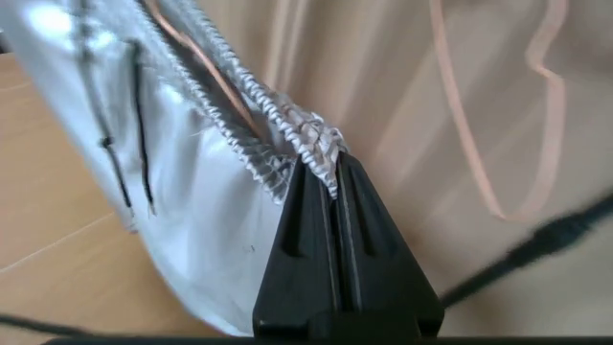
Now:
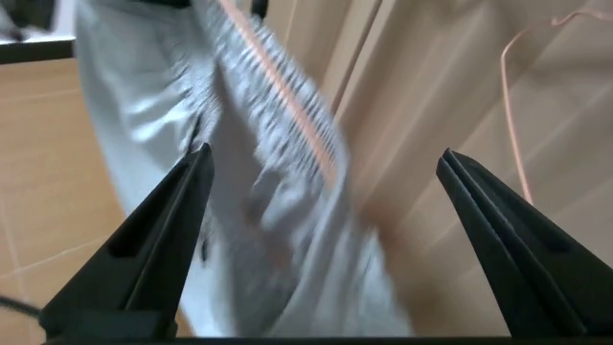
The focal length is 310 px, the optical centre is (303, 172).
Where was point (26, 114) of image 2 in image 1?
out of view
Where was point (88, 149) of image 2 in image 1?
[32, 148]
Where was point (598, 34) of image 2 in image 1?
out of view
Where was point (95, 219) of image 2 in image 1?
[53, 220]
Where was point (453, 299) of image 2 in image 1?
[420, 235]
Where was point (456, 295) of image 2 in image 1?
[422, 231]
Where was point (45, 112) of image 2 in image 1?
out of view
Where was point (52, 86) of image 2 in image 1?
out of view
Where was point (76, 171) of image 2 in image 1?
[22, 173]
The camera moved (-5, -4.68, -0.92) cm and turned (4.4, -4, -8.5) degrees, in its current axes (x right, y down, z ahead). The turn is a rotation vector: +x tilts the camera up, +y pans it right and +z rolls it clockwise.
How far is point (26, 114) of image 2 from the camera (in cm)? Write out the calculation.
Same point in image 1: out of view, so can't triangulate
Depth by eye ~ 124.0 cm
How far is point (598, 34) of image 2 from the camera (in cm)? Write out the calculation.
Same point in image 1: out of view, so can't triangulate
Depth by eye ~ 38.3 cm
